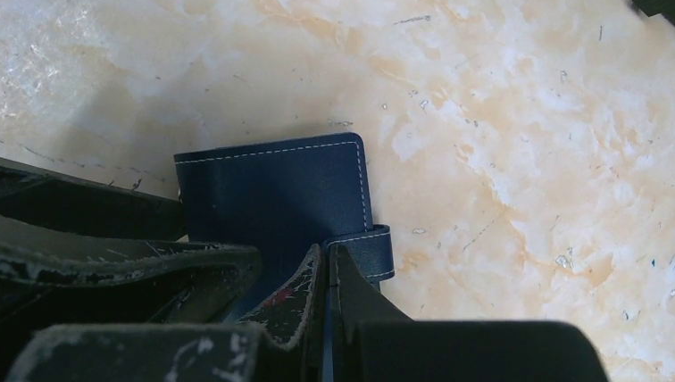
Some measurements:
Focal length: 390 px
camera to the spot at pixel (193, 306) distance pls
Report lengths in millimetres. 108
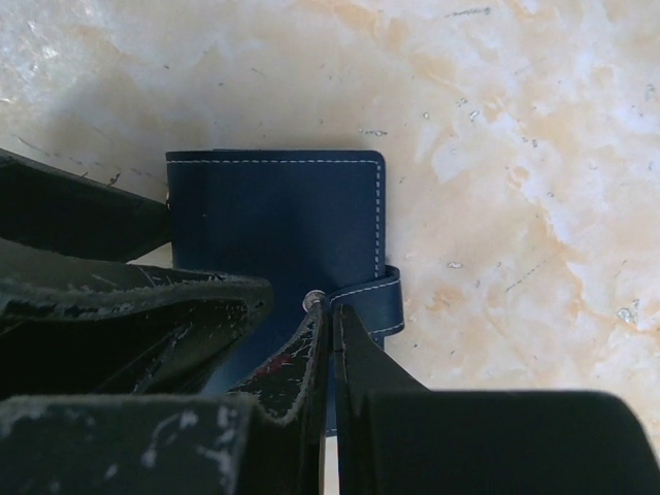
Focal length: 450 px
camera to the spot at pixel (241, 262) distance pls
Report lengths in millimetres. 149
